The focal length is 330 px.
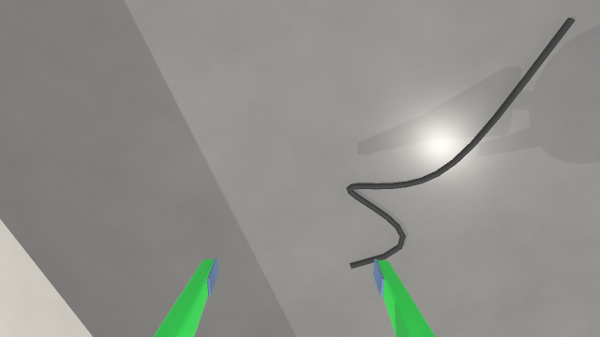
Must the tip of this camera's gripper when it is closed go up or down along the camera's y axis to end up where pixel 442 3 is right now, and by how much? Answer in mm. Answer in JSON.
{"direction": "up", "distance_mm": 147}

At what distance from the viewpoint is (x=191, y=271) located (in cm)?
26.8

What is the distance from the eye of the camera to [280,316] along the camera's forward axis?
284mm

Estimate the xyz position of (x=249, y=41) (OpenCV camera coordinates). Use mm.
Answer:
(-32, -81, 209)

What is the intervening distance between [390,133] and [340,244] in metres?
0.10

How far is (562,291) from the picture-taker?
0.911 feet

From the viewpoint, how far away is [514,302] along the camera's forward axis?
281mm

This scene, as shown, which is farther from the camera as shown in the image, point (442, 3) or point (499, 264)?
point (499, 264)

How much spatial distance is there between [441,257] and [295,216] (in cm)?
12.3

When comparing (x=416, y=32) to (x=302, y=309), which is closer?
(x=416, y=32)

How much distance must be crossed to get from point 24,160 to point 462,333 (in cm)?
37.8

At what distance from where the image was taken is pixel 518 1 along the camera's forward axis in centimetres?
20.3

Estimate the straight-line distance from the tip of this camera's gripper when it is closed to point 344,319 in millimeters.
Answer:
165

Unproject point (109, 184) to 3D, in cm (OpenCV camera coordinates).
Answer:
(-14.0, 1.2, 24.1)

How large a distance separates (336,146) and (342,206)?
1.88 inches

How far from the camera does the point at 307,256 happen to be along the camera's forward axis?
26.3cm

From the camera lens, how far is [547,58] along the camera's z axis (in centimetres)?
21.4

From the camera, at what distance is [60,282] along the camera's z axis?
0.885ft

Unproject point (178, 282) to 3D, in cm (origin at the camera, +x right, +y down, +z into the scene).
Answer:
(-10.0, 9.4, 27.1)

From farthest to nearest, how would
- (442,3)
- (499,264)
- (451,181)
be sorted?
(499,264)
(451,181)
(442,3)

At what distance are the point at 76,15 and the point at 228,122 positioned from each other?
111mm

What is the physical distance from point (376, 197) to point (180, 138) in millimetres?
148

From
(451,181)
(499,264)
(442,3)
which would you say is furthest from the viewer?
(499,264)

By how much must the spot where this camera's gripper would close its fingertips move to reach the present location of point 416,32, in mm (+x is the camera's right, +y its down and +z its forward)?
(76, -132, 57)

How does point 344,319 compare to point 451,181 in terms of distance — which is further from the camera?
point 344,319

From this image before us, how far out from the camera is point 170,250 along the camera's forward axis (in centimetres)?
26.1
